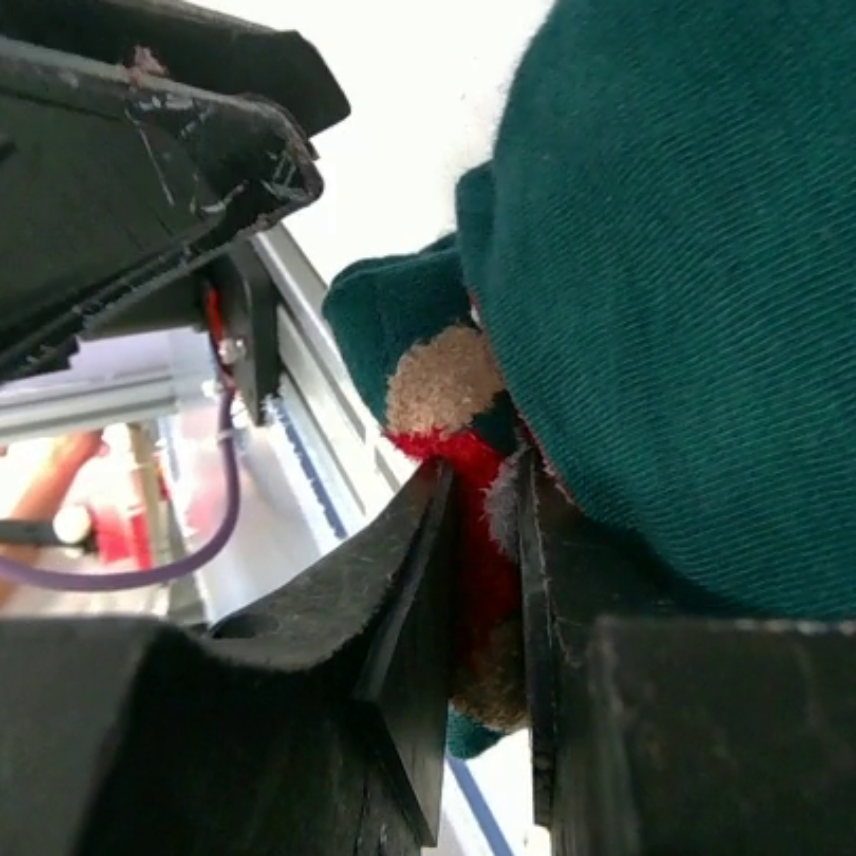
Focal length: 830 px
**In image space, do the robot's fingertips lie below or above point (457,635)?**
In the image, the robot's fingertips are above point (457,635).

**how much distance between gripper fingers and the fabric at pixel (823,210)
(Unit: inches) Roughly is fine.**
Looks like 3 inches.

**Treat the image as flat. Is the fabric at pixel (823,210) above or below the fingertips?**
The fabric at pixel (823,210) appears above the fingertips in the image.

